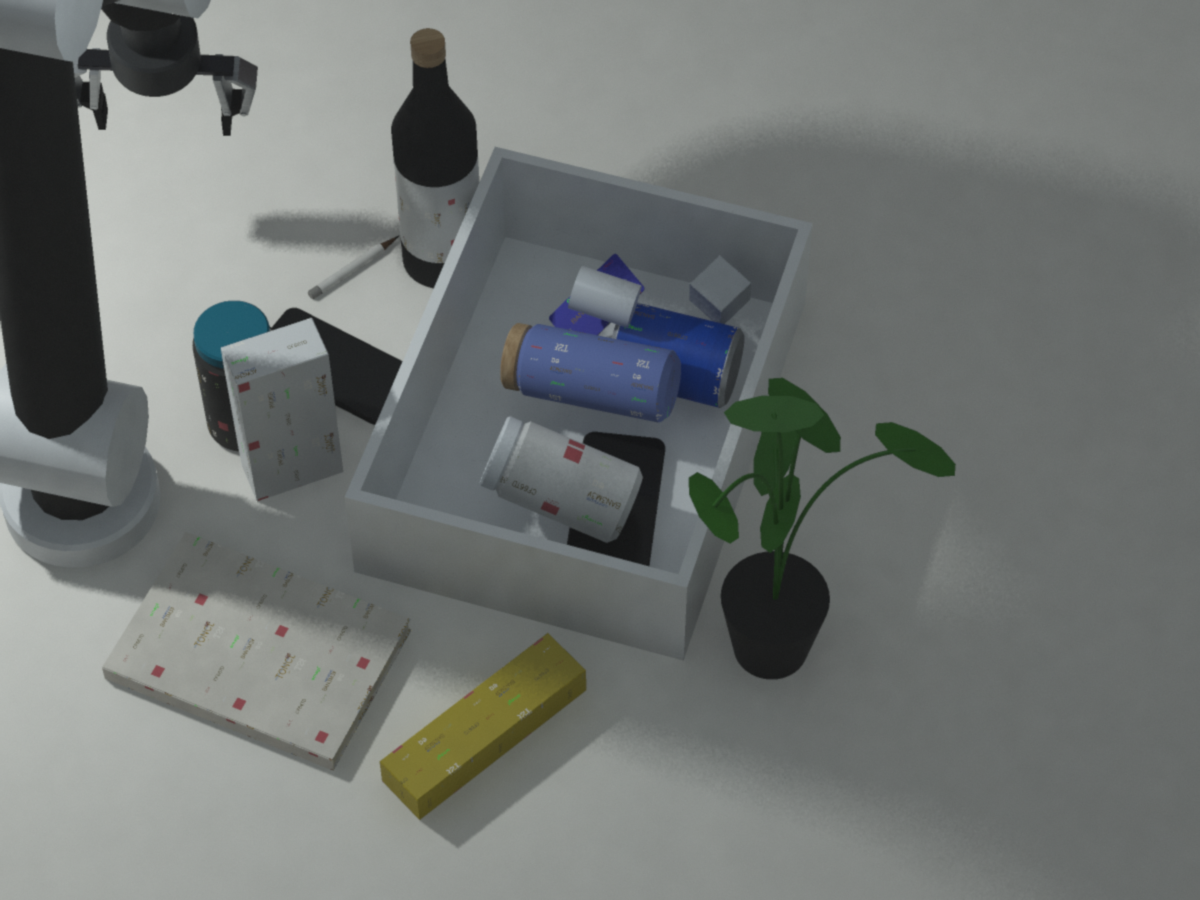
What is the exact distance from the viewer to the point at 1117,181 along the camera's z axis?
286.5 cm

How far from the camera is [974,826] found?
248.1 cm

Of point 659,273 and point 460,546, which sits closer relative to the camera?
point 460,546

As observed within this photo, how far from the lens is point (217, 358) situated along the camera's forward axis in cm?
257.4

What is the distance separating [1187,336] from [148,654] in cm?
99.0

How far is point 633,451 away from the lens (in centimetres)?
267.3

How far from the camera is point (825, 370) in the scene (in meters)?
2.741

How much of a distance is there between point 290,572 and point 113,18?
19.60 inches

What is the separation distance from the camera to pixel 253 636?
256.1cm

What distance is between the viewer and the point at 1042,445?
2694 mm

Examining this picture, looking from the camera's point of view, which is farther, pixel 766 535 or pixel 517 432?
pixel 517 432

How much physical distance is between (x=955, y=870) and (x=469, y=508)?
538mm

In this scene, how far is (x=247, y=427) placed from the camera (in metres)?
2.565

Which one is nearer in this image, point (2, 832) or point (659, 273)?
point (2, 832)

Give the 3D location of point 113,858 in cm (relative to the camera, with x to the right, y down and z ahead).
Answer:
(-40.0, 33.6, 246.5)

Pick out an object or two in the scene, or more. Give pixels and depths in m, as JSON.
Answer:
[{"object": "box", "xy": [283, 408], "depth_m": 2.564}, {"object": "cylinder", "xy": [604, 296], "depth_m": 2.643}]

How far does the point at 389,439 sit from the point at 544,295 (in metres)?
0.278

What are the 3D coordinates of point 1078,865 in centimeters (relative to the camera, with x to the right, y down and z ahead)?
(39.3, 34.1, 246.1)
